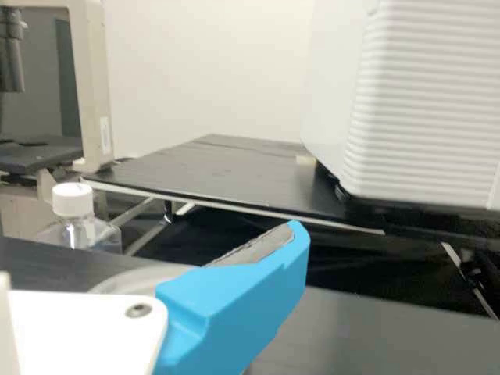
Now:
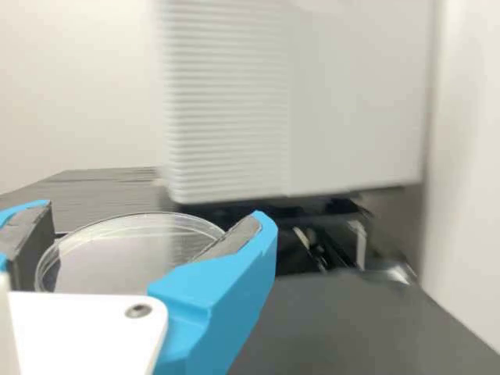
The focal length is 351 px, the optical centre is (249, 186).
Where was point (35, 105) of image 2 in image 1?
[194, 69]
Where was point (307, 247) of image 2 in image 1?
[457, 265]
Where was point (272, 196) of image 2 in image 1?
[469, 206]
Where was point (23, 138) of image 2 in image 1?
[179, 99]
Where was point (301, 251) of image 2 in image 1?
[449, 267]
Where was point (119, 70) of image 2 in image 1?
[275, 41]
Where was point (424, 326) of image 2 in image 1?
out of view
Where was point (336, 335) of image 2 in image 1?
out of view
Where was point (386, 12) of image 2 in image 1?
out of view
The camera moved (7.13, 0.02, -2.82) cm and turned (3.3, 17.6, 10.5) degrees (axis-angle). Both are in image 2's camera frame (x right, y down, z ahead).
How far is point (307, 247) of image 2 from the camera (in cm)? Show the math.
Match in image 1: (457, 265)
Lens distortion: small
With the camera's turn undone = (457, 265) rotated by (-3.3, -17.6, -10.5) degrees = (343, 250)
Shift in x = 343 - 307 = 36 px
Pixels from centre = 343 - 249 = 94 px
Depth = (focal length × move right - pixels from centre × move ahead) / shift = (351 × 7.13 - 94 × (-2.82)) / 36 = (2502.63 - (-265.08)) / 36 = 2767.71 / 36 = 76.9 cm
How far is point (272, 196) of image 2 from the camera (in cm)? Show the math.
Match in image 1: (469, 206)
Lens distortion: small
With the camera's turn undone = (469, 206) rotated by (-3.3, -17.6, -10.5) degrees = (342, 196)
Shift in x = 342 - 272 = 70 px
Pixels from centre = 342 - 249 = 93 px
Depth = (focal length × move right - pixels from centre × move ahead) / shift = (351 × 7.13 - 93 × (-2.82)) / 70 = (2502.63 - (-262.26)) / 70 = 2764.89 / 70 = 39.5 cm
